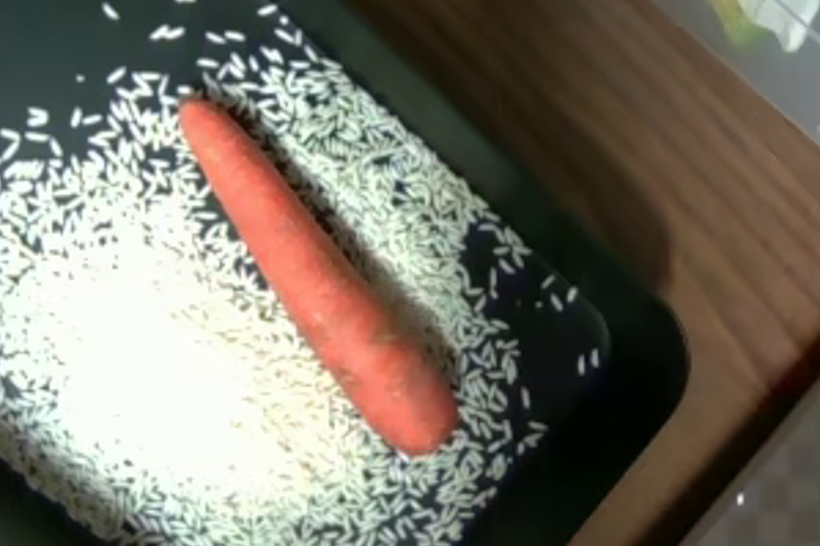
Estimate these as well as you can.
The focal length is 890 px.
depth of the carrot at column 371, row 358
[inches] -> The depth is 10.9 inches.
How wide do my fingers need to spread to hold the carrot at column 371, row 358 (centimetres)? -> Close to 2.2 centimetres.
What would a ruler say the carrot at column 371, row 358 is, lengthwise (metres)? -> Approximately 0.134 metres.
